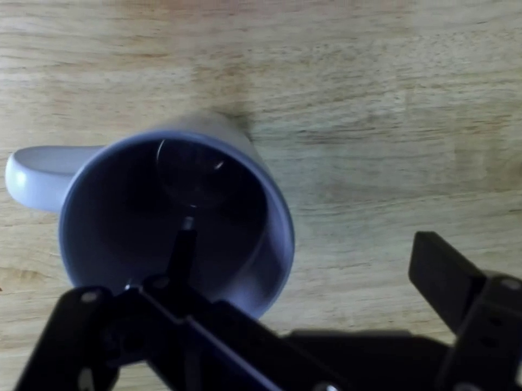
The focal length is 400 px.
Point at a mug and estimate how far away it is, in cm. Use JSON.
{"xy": [180, 177], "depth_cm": 26.3}
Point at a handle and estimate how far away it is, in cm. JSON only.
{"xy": [42, 167], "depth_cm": 16.5}
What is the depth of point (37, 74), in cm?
24.6
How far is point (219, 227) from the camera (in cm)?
23.9
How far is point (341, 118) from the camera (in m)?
0.255
